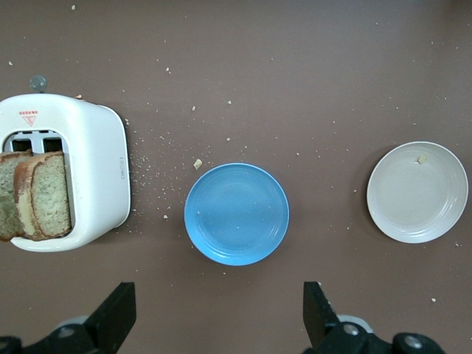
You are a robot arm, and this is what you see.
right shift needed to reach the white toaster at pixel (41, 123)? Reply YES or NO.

NO

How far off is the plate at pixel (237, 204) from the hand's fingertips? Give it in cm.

39.2 cm

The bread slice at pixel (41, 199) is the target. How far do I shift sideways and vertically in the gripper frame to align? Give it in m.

0.228 m to the left, 0.023 m up

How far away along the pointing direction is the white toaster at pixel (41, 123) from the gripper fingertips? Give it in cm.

22.8 cm

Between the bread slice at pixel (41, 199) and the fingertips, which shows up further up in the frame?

the bread slice at pixel (41, 199)

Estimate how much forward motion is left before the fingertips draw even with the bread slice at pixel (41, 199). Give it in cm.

18.1 cm

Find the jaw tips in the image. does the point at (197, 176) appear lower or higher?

higher

